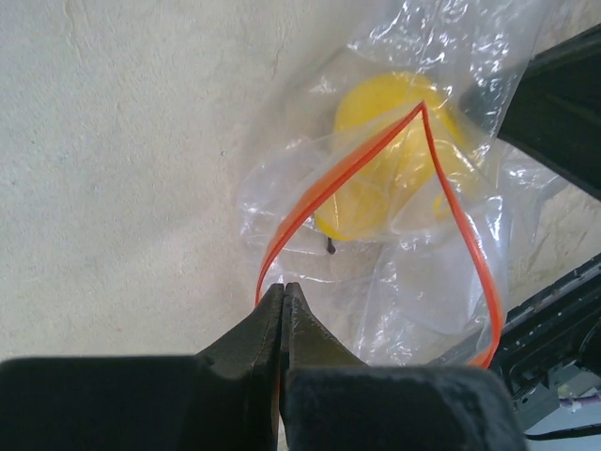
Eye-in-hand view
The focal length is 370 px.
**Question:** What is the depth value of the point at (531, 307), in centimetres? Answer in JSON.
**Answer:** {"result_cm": 31.8}

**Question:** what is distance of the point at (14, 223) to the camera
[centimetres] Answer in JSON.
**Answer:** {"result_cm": 16.9}

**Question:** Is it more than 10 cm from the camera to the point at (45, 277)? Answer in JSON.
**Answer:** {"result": true}

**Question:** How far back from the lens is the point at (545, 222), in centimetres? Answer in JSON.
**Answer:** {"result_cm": 28.4}

